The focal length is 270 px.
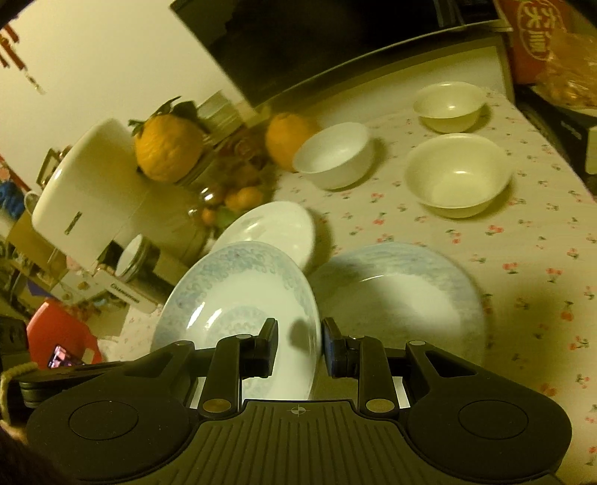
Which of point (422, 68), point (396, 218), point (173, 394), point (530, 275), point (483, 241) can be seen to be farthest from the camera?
point (422, 68)

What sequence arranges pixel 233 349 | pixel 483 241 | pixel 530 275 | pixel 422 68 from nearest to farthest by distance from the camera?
pixel 233 349
pixel 530 275
pixel 483 241
pixel 422 68

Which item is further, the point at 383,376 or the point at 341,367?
the point at 341,367

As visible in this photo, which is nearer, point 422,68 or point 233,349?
point 233,349

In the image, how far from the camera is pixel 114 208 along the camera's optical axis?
33.9cm

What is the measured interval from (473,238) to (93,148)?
494 mm

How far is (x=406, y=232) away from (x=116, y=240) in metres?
0.398

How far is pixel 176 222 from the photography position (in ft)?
1.365

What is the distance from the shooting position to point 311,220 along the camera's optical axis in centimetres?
30.3

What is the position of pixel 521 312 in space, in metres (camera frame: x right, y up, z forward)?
(0.173, -0.043, 0.164)

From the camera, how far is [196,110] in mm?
350

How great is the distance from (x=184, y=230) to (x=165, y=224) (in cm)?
3.7

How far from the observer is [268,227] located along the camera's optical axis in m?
0.374

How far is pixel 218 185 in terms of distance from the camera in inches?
15.30

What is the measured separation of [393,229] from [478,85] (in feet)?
1.182

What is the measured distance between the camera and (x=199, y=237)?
45.5cm

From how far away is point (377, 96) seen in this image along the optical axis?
40.3 cm

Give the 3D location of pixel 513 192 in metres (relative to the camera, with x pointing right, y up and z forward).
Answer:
(0.220, 0.067, 0.218)

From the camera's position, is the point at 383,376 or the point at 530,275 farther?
the point at 530,275

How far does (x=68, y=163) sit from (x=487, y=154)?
522mm

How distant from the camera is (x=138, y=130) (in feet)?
0.974

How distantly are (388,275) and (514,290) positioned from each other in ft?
0.381

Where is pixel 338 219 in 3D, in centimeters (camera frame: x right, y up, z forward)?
(4.7, 4.6, 33.0)
